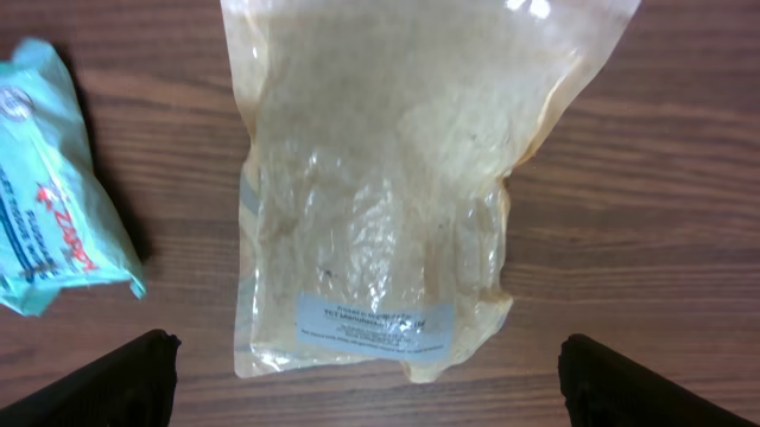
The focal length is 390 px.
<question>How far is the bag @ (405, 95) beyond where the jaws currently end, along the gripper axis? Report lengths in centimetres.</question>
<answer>Something like 11.0cm.</answer>
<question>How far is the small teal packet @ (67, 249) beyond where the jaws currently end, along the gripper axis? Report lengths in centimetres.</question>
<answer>Something like 7.8cm.</answer>
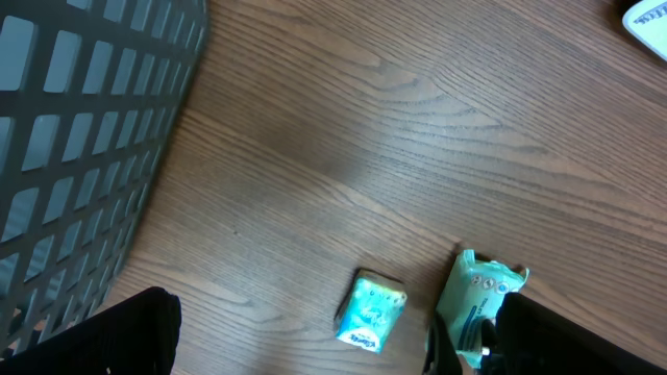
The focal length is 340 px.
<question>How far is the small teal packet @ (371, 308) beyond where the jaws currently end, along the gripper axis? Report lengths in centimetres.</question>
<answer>Something like 18.0cm.</answer>
